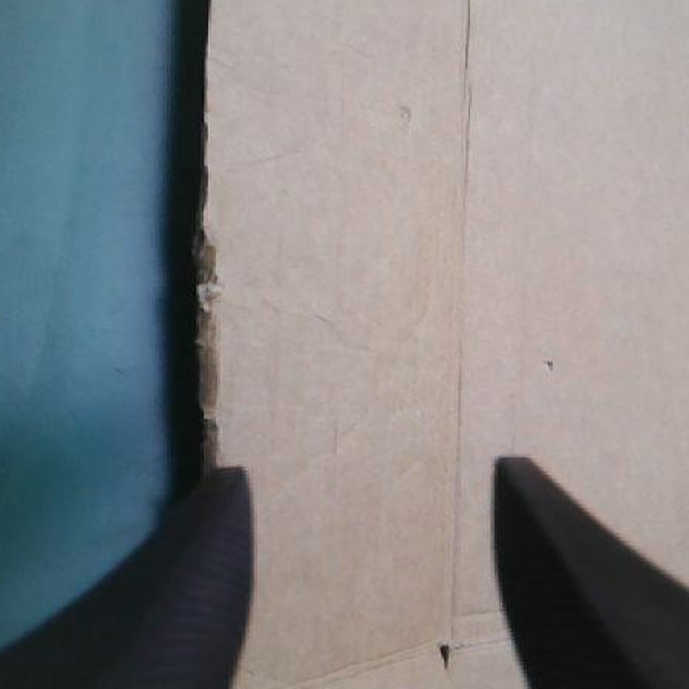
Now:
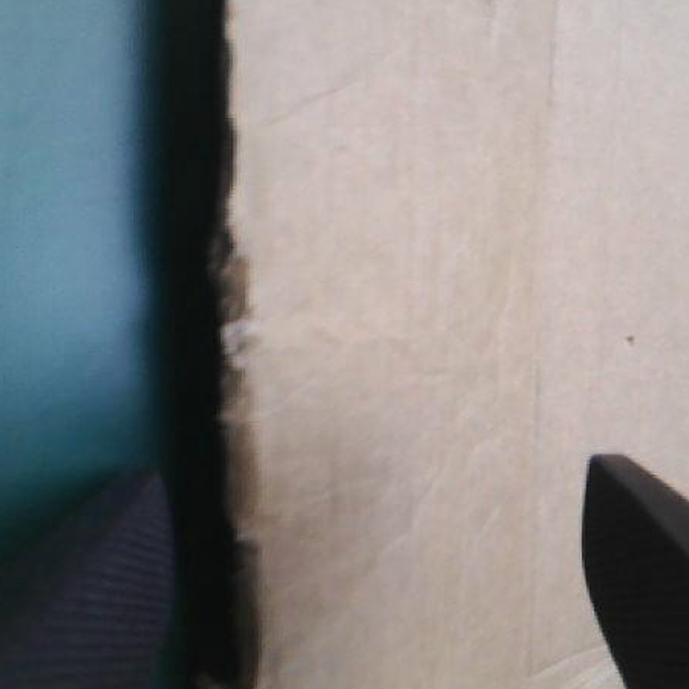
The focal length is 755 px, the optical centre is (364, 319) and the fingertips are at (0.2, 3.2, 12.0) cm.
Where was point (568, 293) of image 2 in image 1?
[487, 318]
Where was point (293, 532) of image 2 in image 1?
[242, 423]
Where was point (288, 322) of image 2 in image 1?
[242, 291]
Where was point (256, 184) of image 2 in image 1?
[221, 205]
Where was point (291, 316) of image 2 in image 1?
[244, 287]
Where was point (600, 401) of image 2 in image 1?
[521, 408]
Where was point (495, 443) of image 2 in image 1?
[415, 413]
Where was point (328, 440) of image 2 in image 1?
[270, 371]
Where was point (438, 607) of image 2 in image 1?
[360, 518]
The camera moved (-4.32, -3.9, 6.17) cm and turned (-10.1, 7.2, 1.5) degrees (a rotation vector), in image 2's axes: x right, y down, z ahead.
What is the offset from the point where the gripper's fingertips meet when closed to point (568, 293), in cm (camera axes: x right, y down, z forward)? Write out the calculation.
In image 1: (487, 318)
Lens distortion: small
Corrected for the turn = (487, 318) rotated by (10.1, -7.2, -1.5) degrees = (390, 182)
Disparity in x = 390 − 568 = -178 px
Pixels from centre = 390 − 364 = 26 px
Depth = (focal length × move right − pixels from centre × move ahead) ÷ disparity = (755 × (-4.32) − 26 × 6.17) ÷ (-178) = (-3261.6 − 160.42) ÷ (-178) = -3422.02 ÷ (-178) = 19.2 cm
Right of the camera = (x − centre x) × depth ÷ focal length = (568 − 364) × 19.2 ÷ 755 = 5.2 cm
Down from the camera = (y − centre y) × depth ÷ focal length = (293 − 319) × 19.2 ÷ 755 = -0.7 cm
Offset = (right, down, depth) − fingertips = (5.2, -0.7, 19.2) − (0.2, 3.2, 12.0) = (5.0, -3.9, 7.2) cm
Between the fingers? no
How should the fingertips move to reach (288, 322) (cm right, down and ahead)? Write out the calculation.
In image 1: (242, 291)
Lens distortion: small
Corrected for the turn = (242, 291) rotated by (10.1, -7.2, -1.5) degrees = (135, 157)
Disparity in y = 157 − 322 = -165 px
Pixels from centre = 157 − 319 = -162 px
Depth = (focal length × move down − pixels from centre × move ahead) ÷ disparity = (755 × (-3.9) − (-162) × 6.17) ÷ (-165) = (-2944.5 − (-999.54)) ÷ (-165) = -1944.96 ÷ (-165) = 11.8 cm
Right of the camera = (x − centre x) × depth ÷ focal length = (288 − 364) × 11.8 ÷ 755 = -1.2 cm
Down from the camera = (y − centre y) × depth ÷ focal length = (322 − 319) × 11.8 ÷ 755 = 0.0 cm
Offset = (right, down, depth) − fingertips = (-1.2, 0.0, 11.8) − (0.2, 3.2, 12.0) = (-1.4, -3.2, -0.2) cm
Between the fingers? no
